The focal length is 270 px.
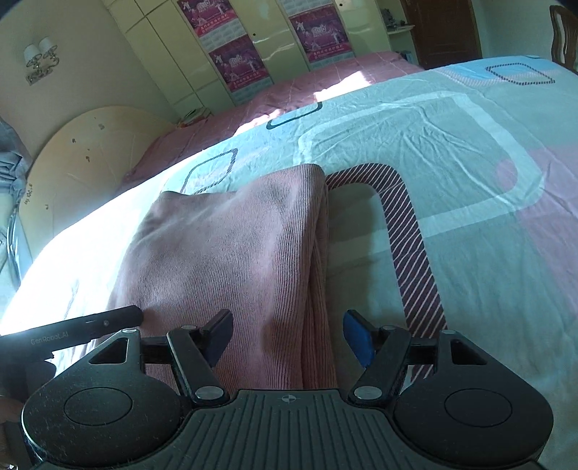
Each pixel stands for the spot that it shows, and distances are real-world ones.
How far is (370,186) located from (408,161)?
5.0 cm

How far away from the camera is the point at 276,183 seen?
0.250 metres

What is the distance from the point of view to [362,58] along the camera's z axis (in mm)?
1334

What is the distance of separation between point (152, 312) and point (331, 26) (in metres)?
2.388

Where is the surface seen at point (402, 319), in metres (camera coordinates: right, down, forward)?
(0.072, 0.044, 0.156)

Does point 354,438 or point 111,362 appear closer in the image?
point 354,438

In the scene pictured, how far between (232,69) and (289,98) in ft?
3.816

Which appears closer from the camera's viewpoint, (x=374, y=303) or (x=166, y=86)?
(x=374, y=303)

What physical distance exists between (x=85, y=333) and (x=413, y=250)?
0.245 metres

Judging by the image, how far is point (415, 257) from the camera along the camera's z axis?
0.178 meters

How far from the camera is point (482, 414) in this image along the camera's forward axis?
0.133 ft

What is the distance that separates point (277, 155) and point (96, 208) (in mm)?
1512

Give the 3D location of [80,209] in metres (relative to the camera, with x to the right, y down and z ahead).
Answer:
(-1.202, -0.230, 1.211)

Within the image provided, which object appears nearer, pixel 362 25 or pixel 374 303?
pixel 374 303

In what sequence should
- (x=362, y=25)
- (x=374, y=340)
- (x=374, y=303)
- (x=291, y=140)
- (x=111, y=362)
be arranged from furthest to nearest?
(x=362, y=25), (x=291, y=140), (x=374, y=303), (x=374, y=340), (x=111, y=362)

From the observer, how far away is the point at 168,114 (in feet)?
7.104

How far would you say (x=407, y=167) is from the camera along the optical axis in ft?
0.774

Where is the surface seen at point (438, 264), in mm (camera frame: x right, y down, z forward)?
(103, 10, 166)

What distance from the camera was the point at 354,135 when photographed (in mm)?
306

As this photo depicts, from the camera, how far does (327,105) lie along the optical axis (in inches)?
16.02

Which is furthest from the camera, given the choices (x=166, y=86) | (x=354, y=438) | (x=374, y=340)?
(x=166, y=86)

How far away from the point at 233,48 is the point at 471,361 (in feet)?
8.253

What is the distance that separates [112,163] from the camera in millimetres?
1479
